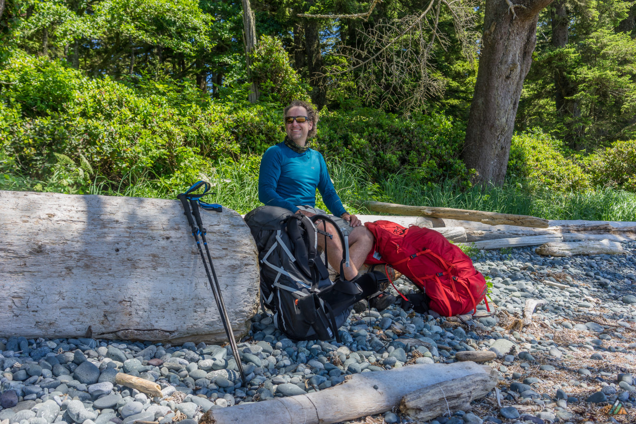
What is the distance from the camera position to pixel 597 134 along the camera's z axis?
15.0 meters

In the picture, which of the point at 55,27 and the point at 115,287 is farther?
the point at 55,27

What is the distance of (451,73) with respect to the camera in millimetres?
12391

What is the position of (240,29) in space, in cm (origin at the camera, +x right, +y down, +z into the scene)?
(-268, -632, 1373)

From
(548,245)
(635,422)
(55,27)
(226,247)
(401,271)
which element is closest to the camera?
(635,422)

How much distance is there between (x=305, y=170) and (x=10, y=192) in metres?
2.23

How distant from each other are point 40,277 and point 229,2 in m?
15.1

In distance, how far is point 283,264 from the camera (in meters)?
2.87

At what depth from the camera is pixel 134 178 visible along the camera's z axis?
16.6ft

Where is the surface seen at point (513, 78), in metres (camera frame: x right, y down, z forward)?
(3.67, -2.50, 7.42)

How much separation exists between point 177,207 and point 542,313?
10.9 ft

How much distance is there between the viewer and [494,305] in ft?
12.1

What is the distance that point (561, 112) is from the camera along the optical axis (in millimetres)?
14609

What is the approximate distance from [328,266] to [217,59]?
11.9 m

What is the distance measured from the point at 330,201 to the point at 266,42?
16.9ft

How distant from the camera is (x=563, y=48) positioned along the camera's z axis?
13000 mm

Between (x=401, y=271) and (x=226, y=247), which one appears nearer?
(x=226, y=247)

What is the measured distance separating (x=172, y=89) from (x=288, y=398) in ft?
28.0

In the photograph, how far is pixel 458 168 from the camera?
768 centimetres

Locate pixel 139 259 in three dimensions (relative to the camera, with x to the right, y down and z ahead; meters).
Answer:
(-1.15, 0.31, 2.55)

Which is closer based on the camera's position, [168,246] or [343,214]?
[168,246]

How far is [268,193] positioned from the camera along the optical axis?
3.46m

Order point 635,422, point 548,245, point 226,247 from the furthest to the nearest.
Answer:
point 548,245
point 226,247
point 635,422
